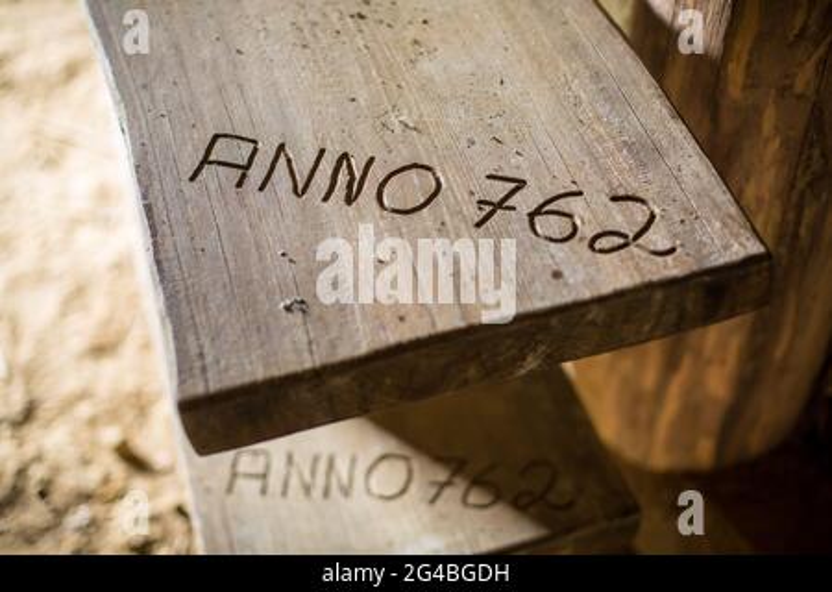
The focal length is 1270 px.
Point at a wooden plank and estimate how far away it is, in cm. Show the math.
Position in the image: (422, 481)
Edge pixels: (196, 500), (611, 467)
Size in pixels = sqrt((611 - 196)^2 + (500 - 467)^2) = 416 px
Real size: about 29.0 cm
Depth = focal length * real size / size in pixels = 1270 * 29.0 / 416 = 88.5 cm
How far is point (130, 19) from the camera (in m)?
0.679
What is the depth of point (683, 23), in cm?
73.0
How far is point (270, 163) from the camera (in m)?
0.623
